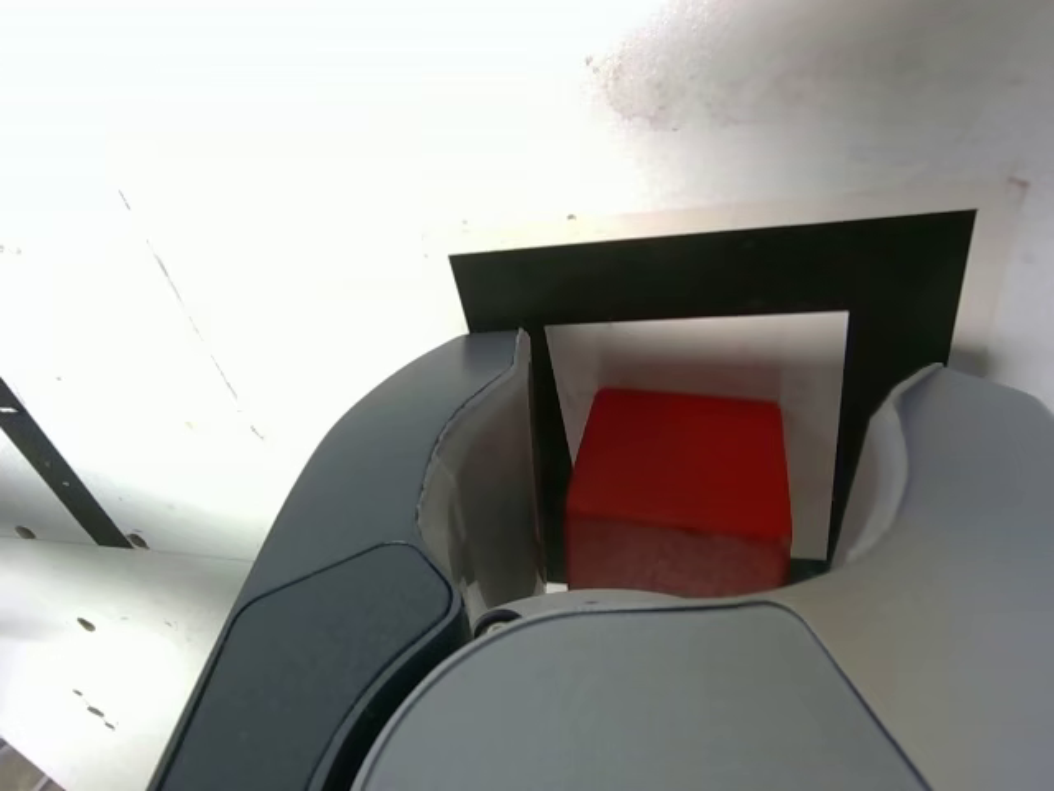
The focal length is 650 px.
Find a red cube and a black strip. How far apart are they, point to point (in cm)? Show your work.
Red cube: pixel (679, 498), depth ≈ 11.9 cm
Black strip: pixel (68, 493), depth ≈ 24.3 cm
Offset in the image plane ≈ 20.3 cm
Depth offset = 24.3 - 11.9 = 12.4 cm
Straight-line distance = √(offset in the image plane² + depth offset²) = √(20.3² + 12.4²) = 23.8 cm
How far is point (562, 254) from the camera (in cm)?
13.2
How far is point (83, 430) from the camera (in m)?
0.216
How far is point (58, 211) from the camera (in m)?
0.162
